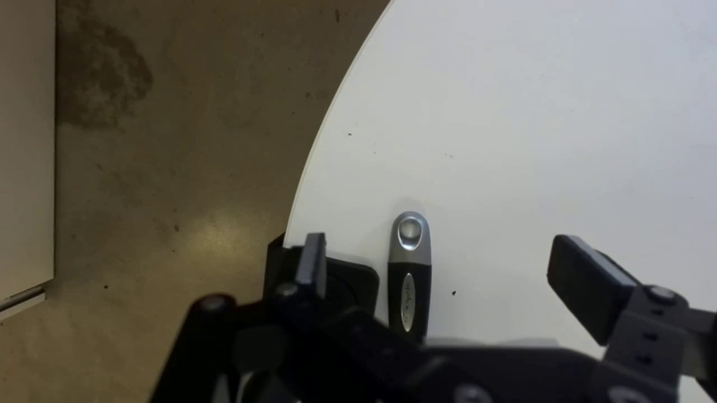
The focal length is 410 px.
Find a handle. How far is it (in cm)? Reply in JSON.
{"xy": [409, 275], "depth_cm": 26.9}
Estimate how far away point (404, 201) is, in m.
0.28
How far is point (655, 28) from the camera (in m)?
0.24
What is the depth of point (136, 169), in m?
1.15
